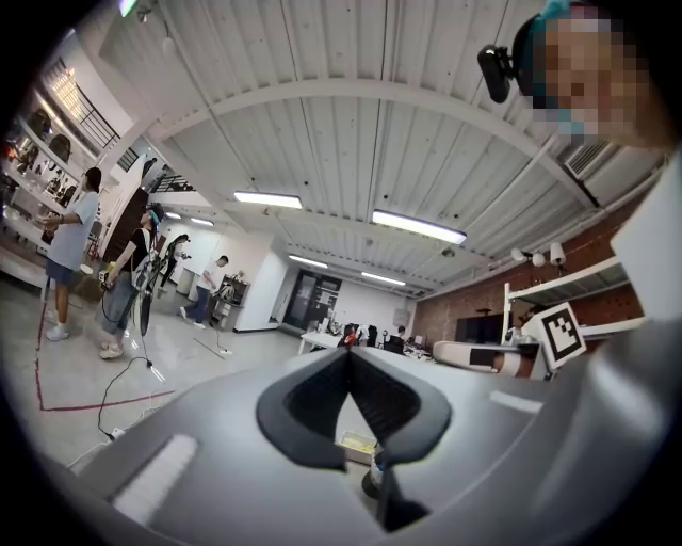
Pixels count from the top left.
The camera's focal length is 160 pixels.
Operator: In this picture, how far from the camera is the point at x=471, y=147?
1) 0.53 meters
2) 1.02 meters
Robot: 2)
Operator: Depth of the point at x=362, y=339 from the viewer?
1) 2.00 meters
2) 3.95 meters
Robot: 2)
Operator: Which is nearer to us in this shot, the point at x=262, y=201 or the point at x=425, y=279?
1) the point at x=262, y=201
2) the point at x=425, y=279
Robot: 1)
